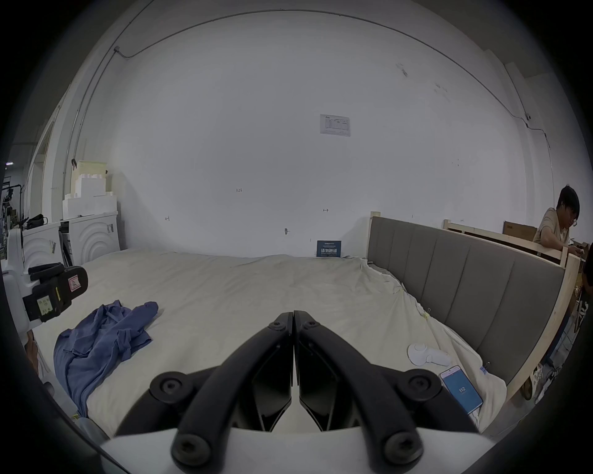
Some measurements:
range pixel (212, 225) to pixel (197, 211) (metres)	0.16
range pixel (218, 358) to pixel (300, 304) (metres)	0.35
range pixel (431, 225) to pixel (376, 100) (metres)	1.16
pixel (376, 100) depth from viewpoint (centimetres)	103
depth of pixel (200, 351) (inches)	14
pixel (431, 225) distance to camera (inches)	49
